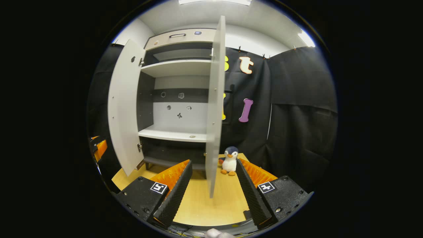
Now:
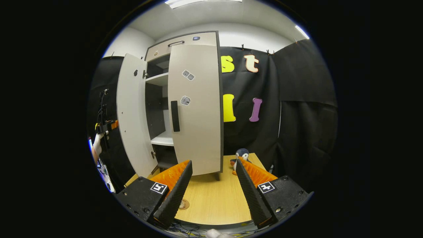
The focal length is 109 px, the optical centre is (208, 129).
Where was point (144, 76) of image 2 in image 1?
[140, 64]
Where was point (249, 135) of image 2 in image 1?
[238, 135]
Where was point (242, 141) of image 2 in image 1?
[231, 141]
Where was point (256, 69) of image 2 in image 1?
[250, 71]
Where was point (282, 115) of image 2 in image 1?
[272, 117]
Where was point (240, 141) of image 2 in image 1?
[229, 140]
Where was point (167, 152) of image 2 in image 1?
[156, 147]
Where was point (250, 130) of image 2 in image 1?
[239, 130]
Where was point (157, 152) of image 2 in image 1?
[143, 145]
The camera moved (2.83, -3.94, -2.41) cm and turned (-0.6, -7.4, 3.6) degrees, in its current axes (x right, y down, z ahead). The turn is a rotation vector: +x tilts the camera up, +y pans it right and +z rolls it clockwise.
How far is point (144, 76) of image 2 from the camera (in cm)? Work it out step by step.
Match in image 1: (140, 64)
Lens distortion: too large to triangulate
Estimated depth ≈ 50.2 cm
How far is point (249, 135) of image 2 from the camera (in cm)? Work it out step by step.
Match in image 1: (238, 135)
Lens distortion: small
With the camera's turn undone = (238, 135) rotated by (0.6, 7.4, -3.6) degrees = (254, 132)
Shift in x = 254 − 249 = 5 px, too small to triangulate
Estimated depth ≈ 118.5 cm
